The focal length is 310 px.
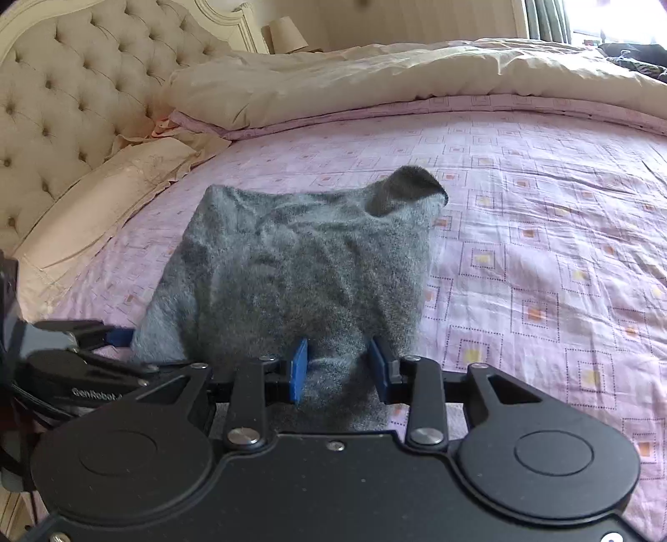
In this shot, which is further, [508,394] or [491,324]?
[491,324]

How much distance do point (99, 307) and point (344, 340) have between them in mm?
391

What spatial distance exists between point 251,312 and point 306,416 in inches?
2.94

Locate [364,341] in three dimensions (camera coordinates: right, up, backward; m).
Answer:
(0.013, -0.033, -0.149)

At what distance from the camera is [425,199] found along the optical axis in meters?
0.21

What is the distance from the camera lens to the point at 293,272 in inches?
7.41

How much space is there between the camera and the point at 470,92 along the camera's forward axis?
504mm

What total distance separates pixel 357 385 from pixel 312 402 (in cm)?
2.2

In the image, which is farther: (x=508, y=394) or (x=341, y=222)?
(x=341, y=222)

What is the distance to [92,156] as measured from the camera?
752 mm

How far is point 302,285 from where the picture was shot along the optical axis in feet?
0.59

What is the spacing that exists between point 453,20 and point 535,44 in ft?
3.58

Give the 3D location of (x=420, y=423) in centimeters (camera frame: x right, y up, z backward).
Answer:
(1.8, -3.3, -6.1)

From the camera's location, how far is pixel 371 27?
1766 mm

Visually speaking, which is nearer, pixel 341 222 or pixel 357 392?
pixel 357 392

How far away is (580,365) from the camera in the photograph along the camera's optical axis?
5.65 inches

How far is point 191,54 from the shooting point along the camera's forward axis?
3.300ft
